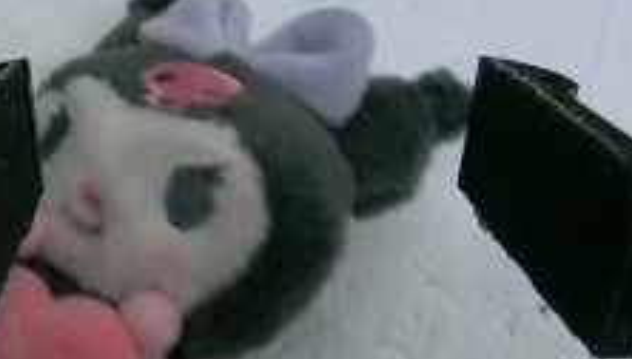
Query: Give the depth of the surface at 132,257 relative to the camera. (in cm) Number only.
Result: 9.5
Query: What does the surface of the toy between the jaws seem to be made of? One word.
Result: Plush
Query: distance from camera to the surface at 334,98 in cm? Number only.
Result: 12.2
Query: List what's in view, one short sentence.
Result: A dark grey and white plush character with a lilac bow and a fuzzy pink part by its face lies on a white surface between two black gripper jaws.
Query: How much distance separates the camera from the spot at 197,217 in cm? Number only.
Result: 9.8
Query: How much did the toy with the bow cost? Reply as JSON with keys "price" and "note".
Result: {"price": null, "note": "can't tell the price from the photo"}
